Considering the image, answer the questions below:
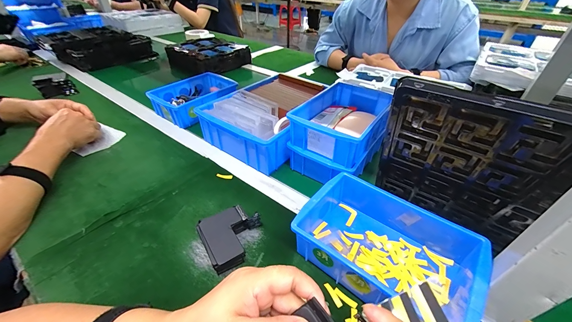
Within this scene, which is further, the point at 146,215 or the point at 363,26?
the point at 363,26

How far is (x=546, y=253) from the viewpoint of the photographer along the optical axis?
0.195 m

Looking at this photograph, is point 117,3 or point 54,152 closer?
point 54,152

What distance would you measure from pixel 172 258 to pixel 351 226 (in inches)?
10.10

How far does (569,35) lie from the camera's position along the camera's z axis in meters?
0.416

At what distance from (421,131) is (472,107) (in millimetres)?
57

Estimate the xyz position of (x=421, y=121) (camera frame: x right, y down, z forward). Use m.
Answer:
(0.145, -0.042, 0.260)

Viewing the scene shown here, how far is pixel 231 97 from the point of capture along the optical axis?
54.8 centimetres

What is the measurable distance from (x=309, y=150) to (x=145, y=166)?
333mm

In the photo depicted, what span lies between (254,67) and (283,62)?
153 mm

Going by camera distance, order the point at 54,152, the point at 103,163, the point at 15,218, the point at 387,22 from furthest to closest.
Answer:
the point at 387,22 → the point at 103,163 → the point at 54,152 → the point at 15,218

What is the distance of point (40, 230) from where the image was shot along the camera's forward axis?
36.4 centimetres

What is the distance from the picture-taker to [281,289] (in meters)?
0.191

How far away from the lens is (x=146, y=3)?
1.834 meters

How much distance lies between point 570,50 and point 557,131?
392mm

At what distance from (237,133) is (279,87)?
0.814 feet

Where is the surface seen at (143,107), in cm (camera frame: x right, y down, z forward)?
(-40.3, -15.2, 68.8)

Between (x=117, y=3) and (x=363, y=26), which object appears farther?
(x=117, y=3)

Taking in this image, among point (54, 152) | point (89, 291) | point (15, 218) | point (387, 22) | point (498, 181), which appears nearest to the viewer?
point (498, 181)

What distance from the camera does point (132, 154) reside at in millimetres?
510

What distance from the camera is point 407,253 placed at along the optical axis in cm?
32.8

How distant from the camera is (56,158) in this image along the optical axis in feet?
1.458

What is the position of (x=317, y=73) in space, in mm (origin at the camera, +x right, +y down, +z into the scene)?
(118, -331, 924)
